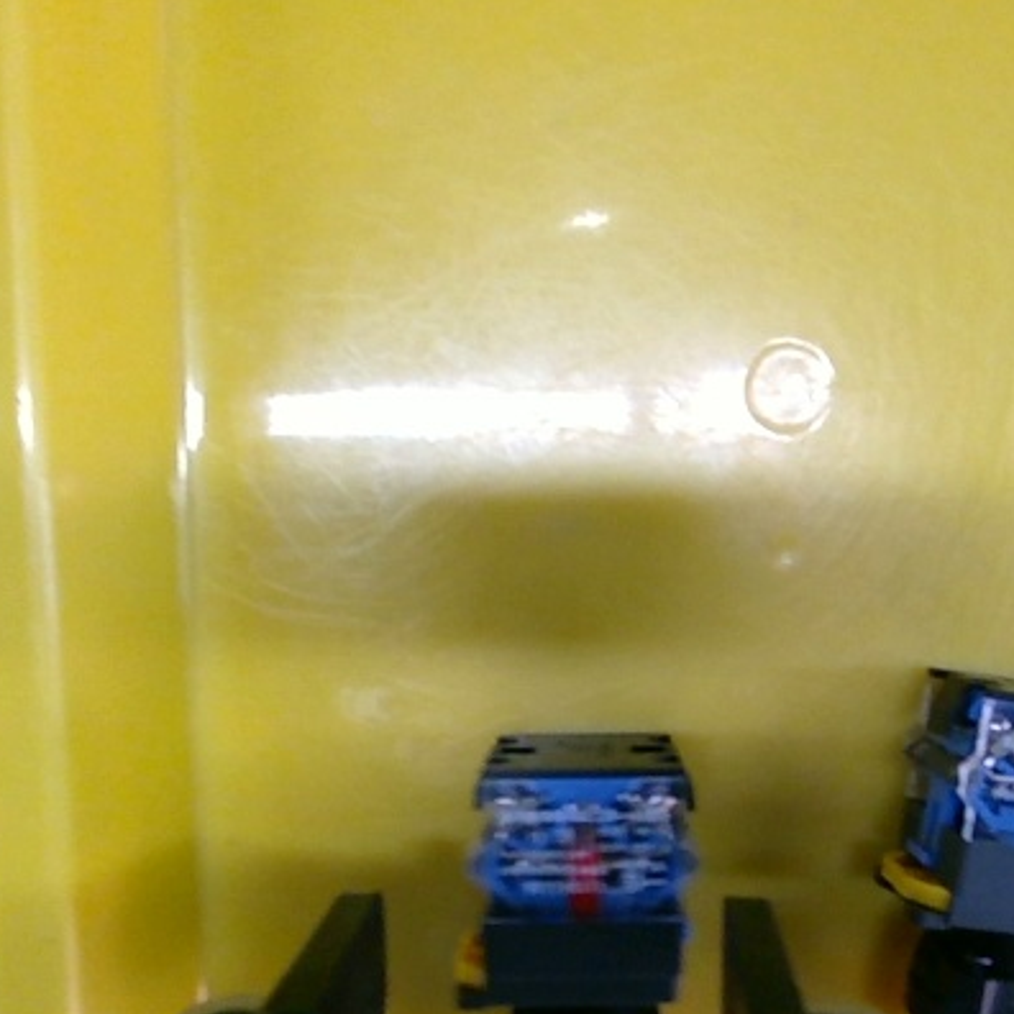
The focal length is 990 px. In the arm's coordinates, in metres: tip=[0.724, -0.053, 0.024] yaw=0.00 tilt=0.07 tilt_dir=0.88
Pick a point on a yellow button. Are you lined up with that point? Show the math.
Yellow button: pixel (582, 859)
Where the gripper would land: (558, 951)
Offset right in the image: about 0.004 m
Offset up in the image: about 0.017 m
Image right, in the arm's axes = (cos(yaw), sin(yaw)) = (cos(0.00), sin(0.00)) = (1.000, 0.000)
Image up, in the arm's axes = (-sin(yaw), cos(yaw)) = (0.000, 1.000)
Move = offset right * image right + offset up * image up = 0.004 * (1.000, 0.000) + 0.017 * (0.000, 1.000) = (0.004, 0.017) m
Target = tip + move = (0.724, -0.053) + (0.004, 0.017) = (0.728, -0.036) m
Distance to move = sqrt(0.004^2 + 0.017^2) = 0.017 m
Lined up (within 0.02 m)? 0.017 < 0.02, so yes
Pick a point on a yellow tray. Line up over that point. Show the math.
Yellow tray: pixel (695, 357)
Where the gripper would land: (558, 951)
Offset right in the image: about 0.026 m
Offset up in the image: about 0.100 m
Image right, in the arm's axes = (cos(yaw), sin(yaw)) = (cos(0.00), sin(0.00)) = (1.000, 0.000)
Image up, in the arm's axes = (-sin(yaw), cos(yaw)) = (0.000, 1.000)
Move = offset right * image right + offset up * image up = 0.026 * (1.000, 0.000) + 0.100 * (0.000, 1.000) = (0.026, 0.100) m
Target = tip + move = (0.724, -0.053) + (0.026, 0.100) = (0.750, 0.047) m
Distance to move = sqrt(0.026^2 + 0.100^2) = 0.103 m
Already lined up (within 0.02 m)? 0.103 >= 0.02, so no
